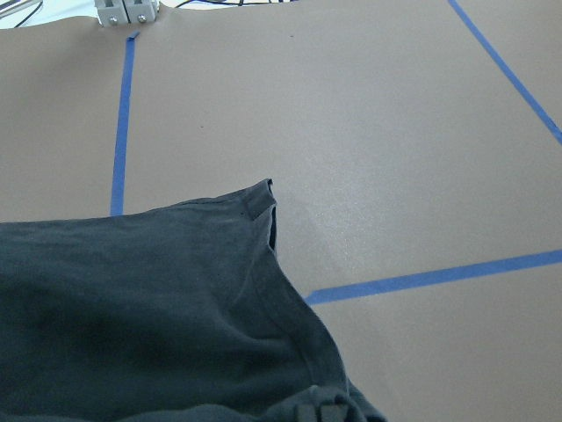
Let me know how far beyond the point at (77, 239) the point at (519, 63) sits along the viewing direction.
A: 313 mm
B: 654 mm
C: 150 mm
C
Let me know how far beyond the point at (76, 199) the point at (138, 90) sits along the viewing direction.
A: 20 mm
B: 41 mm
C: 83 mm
C
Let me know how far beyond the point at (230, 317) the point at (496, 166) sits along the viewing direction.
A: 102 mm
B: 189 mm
A
